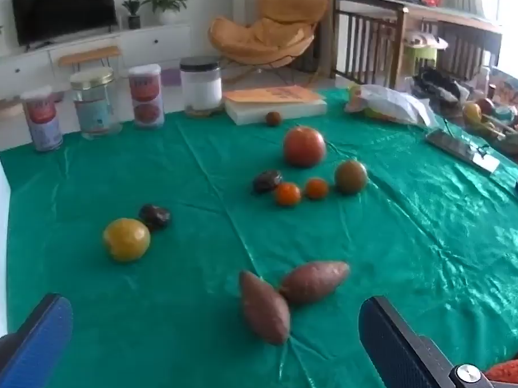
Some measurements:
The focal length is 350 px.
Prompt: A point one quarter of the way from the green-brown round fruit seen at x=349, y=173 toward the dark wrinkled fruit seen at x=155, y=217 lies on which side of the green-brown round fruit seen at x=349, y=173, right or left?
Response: left

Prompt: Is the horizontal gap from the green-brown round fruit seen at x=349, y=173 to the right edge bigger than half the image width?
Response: no

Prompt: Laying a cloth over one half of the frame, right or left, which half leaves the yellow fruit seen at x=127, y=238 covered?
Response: left

